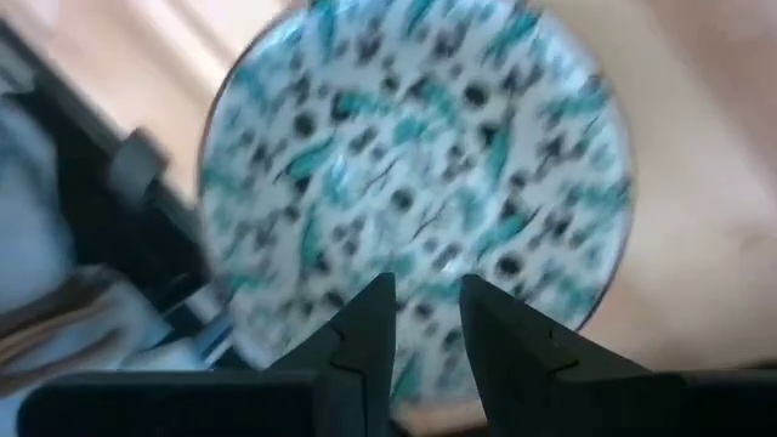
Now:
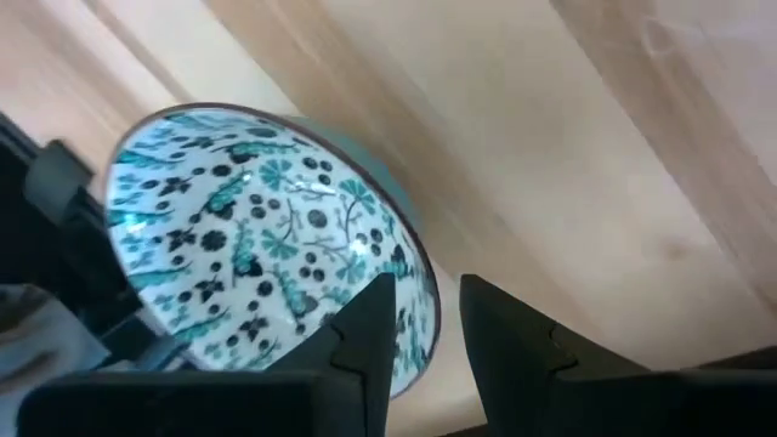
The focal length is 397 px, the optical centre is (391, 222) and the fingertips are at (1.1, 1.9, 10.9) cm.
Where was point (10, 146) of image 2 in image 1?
[95, 139]
